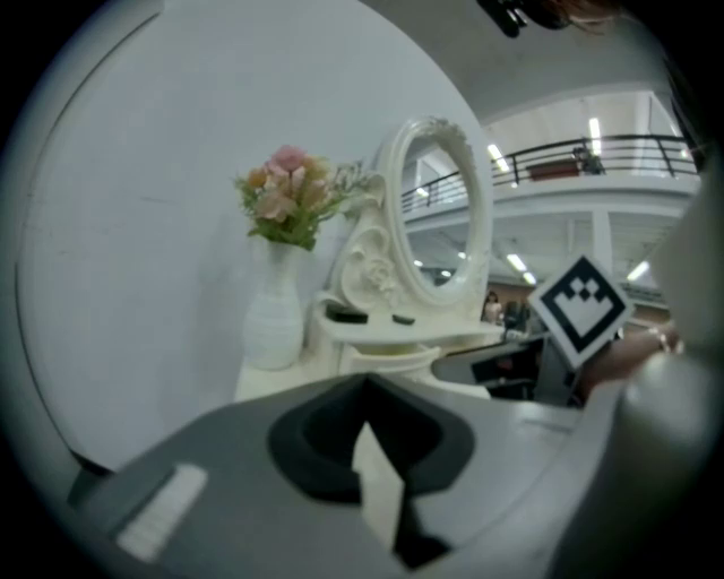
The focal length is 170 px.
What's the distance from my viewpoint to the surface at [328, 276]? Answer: Around 14.4 inches.
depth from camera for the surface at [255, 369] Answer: The depth is 9.0 inches.
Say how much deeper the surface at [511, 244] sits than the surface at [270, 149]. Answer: 112.2 inches, approximately.
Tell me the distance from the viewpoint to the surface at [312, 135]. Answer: The depth is 11.7 inches.
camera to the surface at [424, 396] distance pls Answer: That's 2.8 inches.
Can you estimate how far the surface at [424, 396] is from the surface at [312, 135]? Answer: I get 19.0 inches.
